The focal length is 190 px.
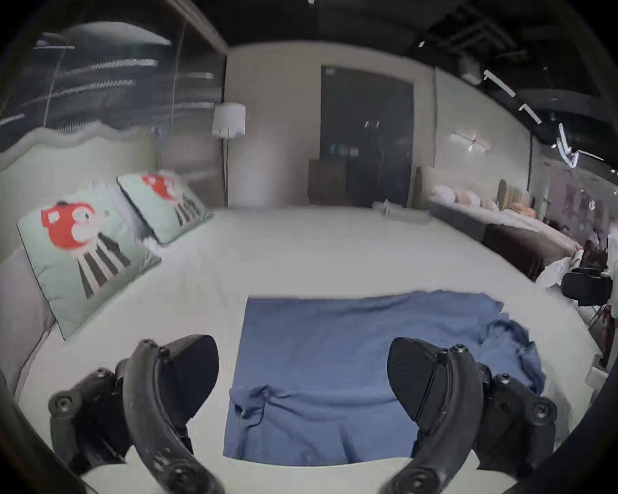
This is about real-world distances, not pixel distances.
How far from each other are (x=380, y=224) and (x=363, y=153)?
206.2 cm

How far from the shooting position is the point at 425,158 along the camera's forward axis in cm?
252.7

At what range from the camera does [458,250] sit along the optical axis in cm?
67.4

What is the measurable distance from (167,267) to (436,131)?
366.2 centimetres

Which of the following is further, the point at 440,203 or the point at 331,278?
the point at 440,203

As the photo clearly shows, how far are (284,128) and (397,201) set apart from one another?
6.645ft

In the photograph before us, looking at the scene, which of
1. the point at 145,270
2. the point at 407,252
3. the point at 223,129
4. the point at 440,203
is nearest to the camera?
the point at 145,270

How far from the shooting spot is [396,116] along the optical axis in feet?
7.45

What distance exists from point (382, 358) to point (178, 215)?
2.983 ft

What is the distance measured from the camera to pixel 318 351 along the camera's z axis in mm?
280

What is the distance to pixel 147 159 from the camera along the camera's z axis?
0.92m

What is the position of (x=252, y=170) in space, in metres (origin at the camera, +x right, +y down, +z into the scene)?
(-0.773, -1.062, 2.473)

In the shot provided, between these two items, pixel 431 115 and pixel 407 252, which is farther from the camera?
pixel 431 115

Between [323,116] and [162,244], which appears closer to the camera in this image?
[162,244]

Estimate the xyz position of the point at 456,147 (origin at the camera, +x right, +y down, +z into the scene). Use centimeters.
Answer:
(254.3, -172.9, 240.2)

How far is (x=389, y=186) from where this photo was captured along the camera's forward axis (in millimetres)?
2725

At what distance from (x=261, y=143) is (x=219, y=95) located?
39.17 inches

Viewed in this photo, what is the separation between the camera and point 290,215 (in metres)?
1.03

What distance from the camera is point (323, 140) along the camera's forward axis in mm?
2417

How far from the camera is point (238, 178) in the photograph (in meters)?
2.48

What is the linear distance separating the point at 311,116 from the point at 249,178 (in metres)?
1.23

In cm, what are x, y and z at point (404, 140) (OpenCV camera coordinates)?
(146.1, -162.4, 242.5)

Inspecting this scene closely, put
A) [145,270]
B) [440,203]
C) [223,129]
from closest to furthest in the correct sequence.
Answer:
[145,270], [223,129], [440,203]
